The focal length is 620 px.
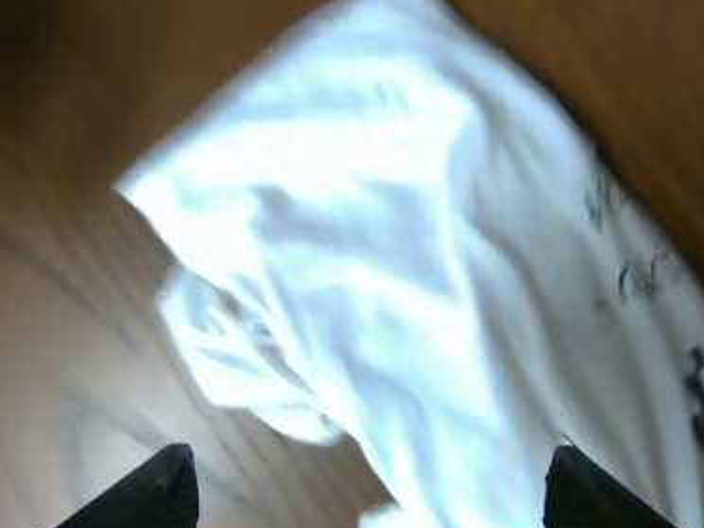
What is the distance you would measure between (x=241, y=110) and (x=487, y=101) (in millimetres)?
101

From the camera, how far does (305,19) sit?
0.269 meters

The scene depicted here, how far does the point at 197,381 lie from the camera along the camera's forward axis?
0.864 feet

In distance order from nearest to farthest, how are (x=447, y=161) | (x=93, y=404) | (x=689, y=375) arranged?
(x=689, y=375)
(x=447, y=161)
(x=93, y=404)

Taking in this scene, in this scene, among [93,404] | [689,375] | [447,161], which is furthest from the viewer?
[93,404]

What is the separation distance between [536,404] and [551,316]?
3.2 centimetres

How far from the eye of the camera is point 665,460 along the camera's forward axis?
0.200 m

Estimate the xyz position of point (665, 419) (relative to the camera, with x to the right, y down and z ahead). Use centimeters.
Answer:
(10.6, 5.3, 20.3)

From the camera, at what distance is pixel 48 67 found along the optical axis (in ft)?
0.919

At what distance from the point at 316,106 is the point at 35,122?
13.1 centimetres

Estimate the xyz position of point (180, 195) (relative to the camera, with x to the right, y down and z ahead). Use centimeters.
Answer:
(-7.0, -2.8, 25.5)

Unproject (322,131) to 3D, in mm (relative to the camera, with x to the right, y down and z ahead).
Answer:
(-12, -54, 250)

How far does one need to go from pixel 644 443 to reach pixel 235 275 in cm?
16.0

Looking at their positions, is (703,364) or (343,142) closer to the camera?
(703,364)

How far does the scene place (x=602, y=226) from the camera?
229 mm

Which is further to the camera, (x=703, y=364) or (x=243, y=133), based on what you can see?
(x=243, y=133)

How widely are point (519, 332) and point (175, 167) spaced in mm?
154

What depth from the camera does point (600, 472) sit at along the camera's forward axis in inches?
3.25

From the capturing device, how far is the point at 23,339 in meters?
0.276

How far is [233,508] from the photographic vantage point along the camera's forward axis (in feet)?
0.864

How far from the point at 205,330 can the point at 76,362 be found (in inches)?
2.60

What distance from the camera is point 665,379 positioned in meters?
0.206
